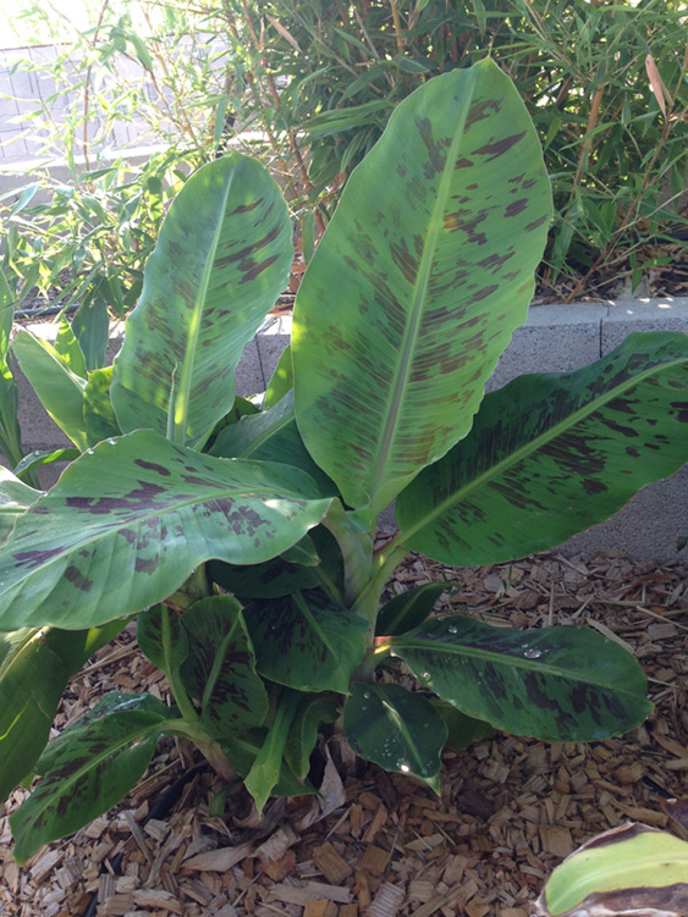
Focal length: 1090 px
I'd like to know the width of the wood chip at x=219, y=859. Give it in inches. Maybe 0.9 in.
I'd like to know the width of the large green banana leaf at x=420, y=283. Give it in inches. Maybe 7.7 in.
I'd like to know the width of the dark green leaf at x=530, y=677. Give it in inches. Maybe 4.0 in.
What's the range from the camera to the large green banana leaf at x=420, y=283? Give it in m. The camera is 0.989 m from the large green banana leaf at x=420, y=283.
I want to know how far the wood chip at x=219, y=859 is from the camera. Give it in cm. Somewhere near 114.7 cm.
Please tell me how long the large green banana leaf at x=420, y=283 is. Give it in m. Looks like 0.413 m.
